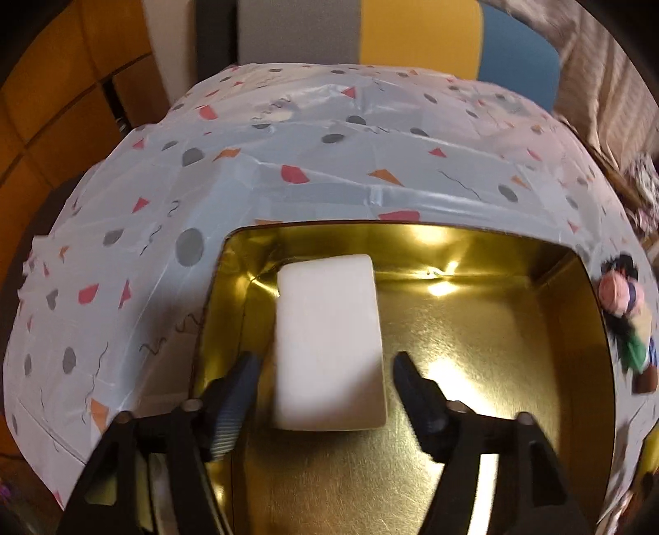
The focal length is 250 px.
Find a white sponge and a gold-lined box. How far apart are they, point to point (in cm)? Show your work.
White sponge: at (328, 346), depth ≈ 12.5 cm
Gold-lined box: at (536, 264), depth ≈ 15.8 cm
Offset in the image plane ≈ 18.4 cm
Depth offset = 15.8 - 12.5 = 3.3 cm
Total distance = √(offset in the image plane² + depth offset²) = √(18.4² + 3.3²) = 18.7 cm
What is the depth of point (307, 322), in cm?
13.0
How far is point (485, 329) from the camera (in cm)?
15.8
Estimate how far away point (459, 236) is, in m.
0.14
